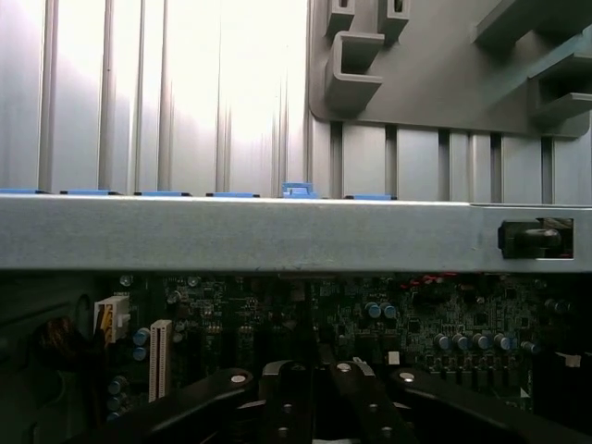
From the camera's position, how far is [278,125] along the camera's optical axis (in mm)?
256

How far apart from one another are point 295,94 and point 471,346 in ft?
0.68

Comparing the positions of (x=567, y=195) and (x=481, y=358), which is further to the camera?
(x=567, y=195)

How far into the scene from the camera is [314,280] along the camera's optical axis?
234 mm

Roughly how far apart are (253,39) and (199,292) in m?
0.18

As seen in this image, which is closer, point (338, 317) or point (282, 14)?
point (338, 317)

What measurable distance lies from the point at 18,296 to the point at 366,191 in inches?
8.10

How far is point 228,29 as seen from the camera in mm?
256

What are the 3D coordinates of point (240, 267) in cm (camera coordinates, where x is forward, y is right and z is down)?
(8.3, -1.2, 0.9)

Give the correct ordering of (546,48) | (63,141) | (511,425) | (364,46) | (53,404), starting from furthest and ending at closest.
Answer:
(546,48) → (63,141) → (364,46) → (53,404) → (511,425)

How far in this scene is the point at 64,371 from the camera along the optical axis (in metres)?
0.16

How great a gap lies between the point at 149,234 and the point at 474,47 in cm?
27.8

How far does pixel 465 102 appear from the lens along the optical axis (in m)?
0.26

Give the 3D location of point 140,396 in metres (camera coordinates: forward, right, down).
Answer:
(0.224, -0.096, 0.105)

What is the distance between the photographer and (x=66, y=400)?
191 millimetres

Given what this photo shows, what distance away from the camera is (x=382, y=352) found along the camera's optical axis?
22.8 centimetres

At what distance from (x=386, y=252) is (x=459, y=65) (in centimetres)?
23.7

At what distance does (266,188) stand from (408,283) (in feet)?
0.37

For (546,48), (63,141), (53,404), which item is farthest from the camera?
(546,48)

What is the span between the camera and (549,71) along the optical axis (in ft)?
0.80

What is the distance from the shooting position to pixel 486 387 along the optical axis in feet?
0.78

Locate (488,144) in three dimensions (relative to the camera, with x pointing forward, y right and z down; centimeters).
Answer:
(26.7, 14.3, -6.0)
